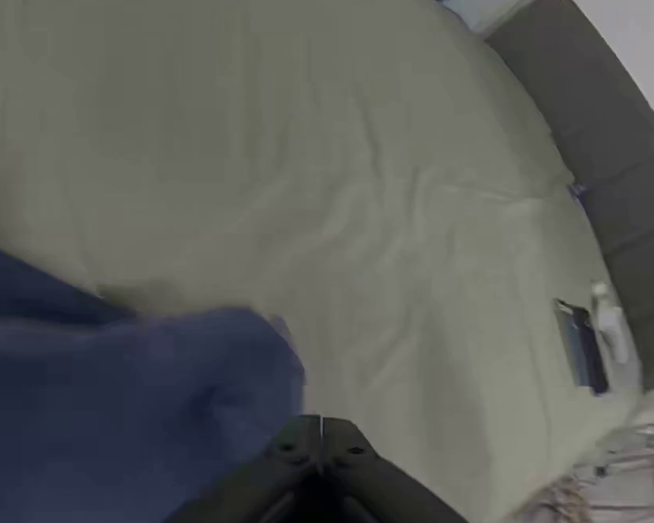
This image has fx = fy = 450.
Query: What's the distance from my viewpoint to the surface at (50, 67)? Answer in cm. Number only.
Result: 22.0
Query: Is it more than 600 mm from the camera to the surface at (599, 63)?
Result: Yes.
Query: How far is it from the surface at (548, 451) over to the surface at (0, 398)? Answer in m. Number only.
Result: 0.543
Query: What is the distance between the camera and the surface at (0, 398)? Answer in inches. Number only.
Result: 5.5
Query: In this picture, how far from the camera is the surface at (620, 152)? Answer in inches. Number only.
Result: 35.2
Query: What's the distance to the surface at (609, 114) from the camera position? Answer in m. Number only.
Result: 0.924
